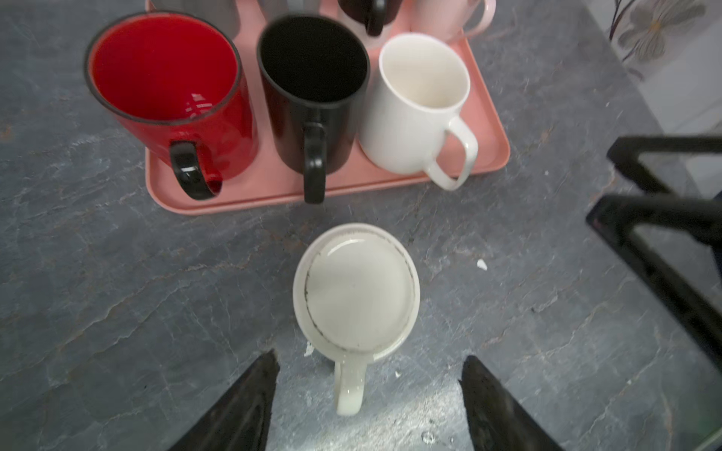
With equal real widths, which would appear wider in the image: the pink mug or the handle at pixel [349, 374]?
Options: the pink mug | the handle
the handle
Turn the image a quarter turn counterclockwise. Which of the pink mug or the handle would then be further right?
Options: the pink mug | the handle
the handle
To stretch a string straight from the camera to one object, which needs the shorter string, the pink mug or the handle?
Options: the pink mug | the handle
the handle
